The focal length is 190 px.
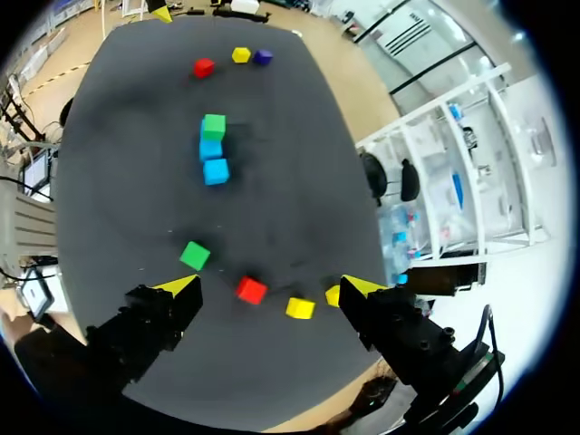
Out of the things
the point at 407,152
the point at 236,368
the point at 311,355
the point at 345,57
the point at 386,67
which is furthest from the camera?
the point at 386,67

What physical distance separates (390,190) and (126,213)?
140.7 centimetres

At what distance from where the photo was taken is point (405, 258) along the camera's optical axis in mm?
1087

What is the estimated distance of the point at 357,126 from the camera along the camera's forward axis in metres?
1.720

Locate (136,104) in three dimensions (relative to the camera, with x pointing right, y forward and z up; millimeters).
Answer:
(-260, 240, 197)

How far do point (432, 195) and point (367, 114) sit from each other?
4.350ft

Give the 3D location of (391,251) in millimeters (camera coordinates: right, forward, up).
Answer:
(717, 1039, -255)

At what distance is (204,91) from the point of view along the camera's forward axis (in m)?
0.304

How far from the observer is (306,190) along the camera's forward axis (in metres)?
0.362

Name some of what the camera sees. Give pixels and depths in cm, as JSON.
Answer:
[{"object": "red cube", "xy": [252, 290], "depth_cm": 25.4}]

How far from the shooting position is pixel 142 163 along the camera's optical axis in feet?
0.788

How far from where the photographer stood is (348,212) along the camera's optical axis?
1.316 ft

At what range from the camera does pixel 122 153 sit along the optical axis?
22.5cm

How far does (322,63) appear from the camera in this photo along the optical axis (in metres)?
1.733

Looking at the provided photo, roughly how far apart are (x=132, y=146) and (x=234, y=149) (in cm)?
18.0

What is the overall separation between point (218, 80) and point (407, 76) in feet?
11.161

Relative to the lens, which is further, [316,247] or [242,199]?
[316,247]

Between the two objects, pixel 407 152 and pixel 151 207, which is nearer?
pixel 151 207
